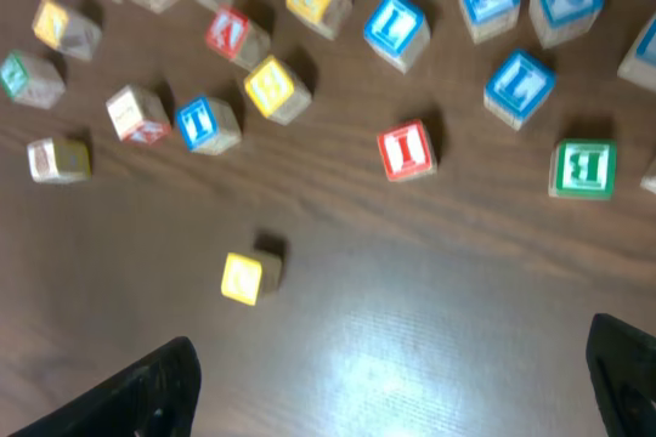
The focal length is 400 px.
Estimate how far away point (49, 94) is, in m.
0.362
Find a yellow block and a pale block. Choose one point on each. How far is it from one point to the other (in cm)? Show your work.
Yellow block: at (269, 85), depth ≈ 27.6 cm
Pale block: at (58, 158), depth ≈ 33.6 cm
Difference in the image plane ≈ 20.3 cm
Depth difference = 33.6 - 27.6 = 6.0 cm
Distance = √(difference in the image plane² + depth difference²) = √(20.3² + 6.0²) = 21.2 cm
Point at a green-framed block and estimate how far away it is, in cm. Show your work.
Pixel: (582, 177)
Edge pixels: (580, 198), (585, 139)
Apparent size = √((585 - 580)² + (198 - 139)²) = 59 px
Real size ≈ 3.4 cm
Distance from the camera = focal length × real size / apparent size = 400 × 3.4 / 59 = 23.1 cm
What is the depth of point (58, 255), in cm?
37.8
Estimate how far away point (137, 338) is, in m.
0.355
